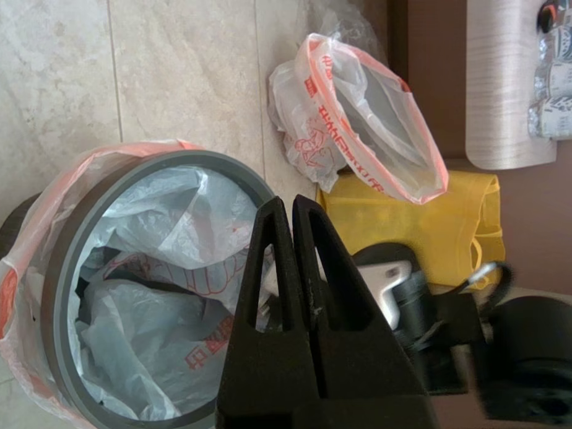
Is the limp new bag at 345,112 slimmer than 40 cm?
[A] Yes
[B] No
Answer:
A
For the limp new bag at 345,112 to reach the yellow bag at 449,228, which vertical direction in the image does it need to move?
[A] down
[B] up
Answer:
A
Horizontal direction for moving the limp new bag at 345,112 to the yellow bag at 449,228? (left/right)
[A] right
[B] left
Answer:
A
